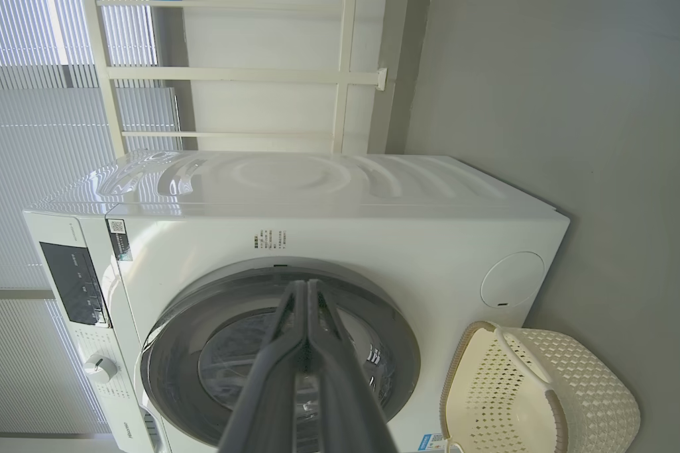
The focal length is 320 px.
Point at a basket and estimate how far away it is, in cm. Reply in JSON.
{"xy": [539, 409], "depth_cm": 53.4}
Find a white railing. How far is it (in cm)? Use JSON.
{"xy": [339, 77], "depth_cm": 97.8}
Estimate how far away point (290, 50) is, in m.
1.026
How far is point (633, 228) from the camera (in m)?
0.377
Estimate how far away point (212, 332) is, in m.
0.498
